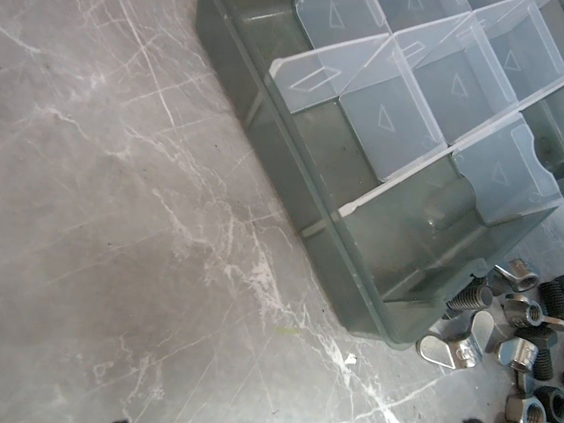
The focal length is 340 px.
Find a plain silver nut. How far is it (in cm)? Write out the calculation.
Pixel: (522, 409)
Edges: (505, 415), (546, 418)
Size in pixels = sqrt((546 - 505)^2 + (418 - 415)^2) = 41 px
Actual size ≈ 2.9 cm
Distance from the camera = focal length * actual size / size in pixels = 340 * 2.9 / 41 = 24.0 cm
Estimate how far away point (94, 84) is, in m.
0.170
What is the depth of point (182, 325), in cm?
16.6
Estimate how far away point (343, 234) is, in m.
0.155
